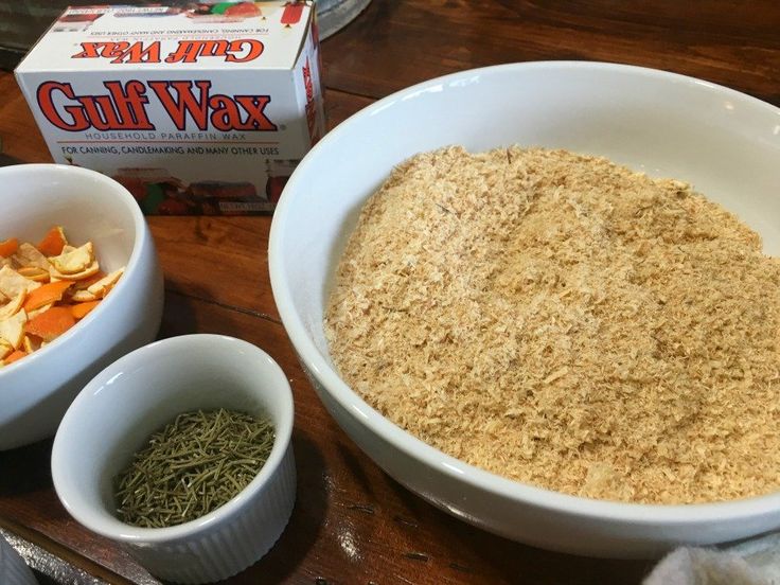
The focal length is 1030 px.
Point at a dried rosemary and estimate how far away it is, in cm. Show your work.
Pixel: (192, 466)
Edges: (118, 511), (270, 424)
Size in the image = √((270 - 118)² + (511 - 424)²) = 175 px
Physical size ≈ 6.4 cm
Depth = focal length × physical size / size in the image = 1030 × 6.4 / 175 = 37.7 cm
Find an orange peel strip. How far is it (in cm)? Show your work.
Pixel: (46, 295)
Edges: (24, 305), (70, 283)
Size in the image = √((70 - 24)² + (305 - 283)²) = 51 px
Physical size ≈ 2.1 cm
Depth = focal length × physical size / size in the image = 1030 × 2.1 / 51 = 42.4 cm
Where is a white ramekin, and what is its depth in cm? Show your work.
Pixel: (145, 413)
Edges: (137, 350), (228, 574)
Size in the image = √((228 - 137)² + (574 - 350)²) = 242 px
Physical size ≈ 8.8 cm
Depth = focal length × physical size / size in the image = 1030 × 8.8 / 242 = 37.5 cm
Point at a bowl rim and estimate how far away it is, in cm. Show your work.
Pixel: (210, 517)
Edges: (68, 511), (288, 382)
Size in the image = √((288 - 68)² + (511 - 382)²) = 255 px
Physical size ≈ 8.6 cm
Depth = focal length × physical size / size in the image = 1030 × 8.6 / 255 = 34.7 cm
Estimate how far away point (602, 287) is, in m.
0.41
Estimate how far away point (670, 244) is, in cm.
43.9
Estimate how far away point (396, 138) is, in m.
0.48
